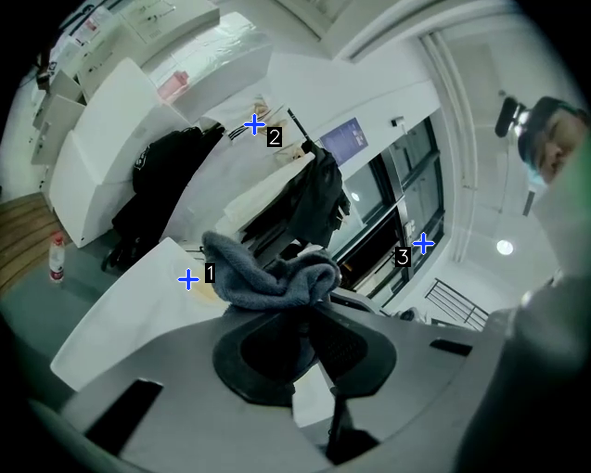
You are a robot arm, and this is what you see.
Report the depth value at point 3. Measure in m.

2.75

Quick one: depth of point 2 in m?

0.60

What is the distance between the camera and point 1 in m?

0.31

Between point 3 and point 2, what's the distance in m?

4.09

